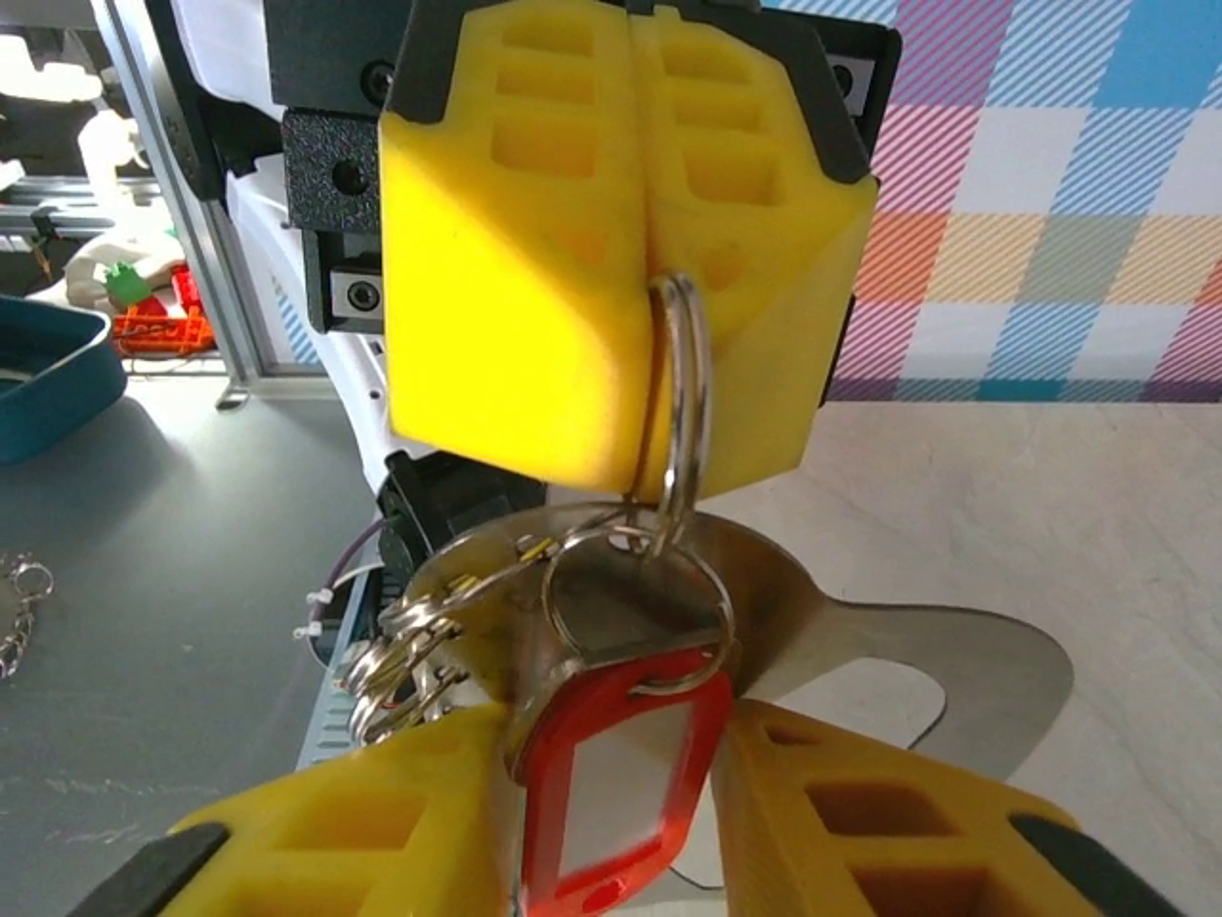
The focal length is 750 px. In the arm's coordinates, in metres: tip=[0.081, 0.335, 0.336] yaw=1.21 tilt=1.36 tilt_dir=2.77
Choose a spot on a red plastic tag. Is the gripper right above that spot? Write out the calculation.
Red plastic tag: pixel (619, 757)
Spot straight below the gripper: (614, 744)
Offset right in the picture: about 0.000 m
Offset up in the picture: about -0.003 m
Picture right, in the arm's axes = (cos(yaw), sin(yaw)) = (cos(1.21), sin(1.21)) = (0.353, 0.936)
Picture up, in the arm's axes = (-sin(yaw), cos(yaw)) = (-0.936, 0.353)
Move = offset right * picture right + offset up * picture up = 0.000 * (0.353, 0.936) + (-0.003) * (-0.936, 0.353) = (0.003, -0.001) m
Target = tip + move = (0.081, 0.335) + (0.003, -0.001) = (0.084, 0.334) m
Distance to move = sqrt(0.003^2 + (-0.001)^2) = 0.003 m
Lined up (within 0.02 m)? 0.003 < 0.02, so yes
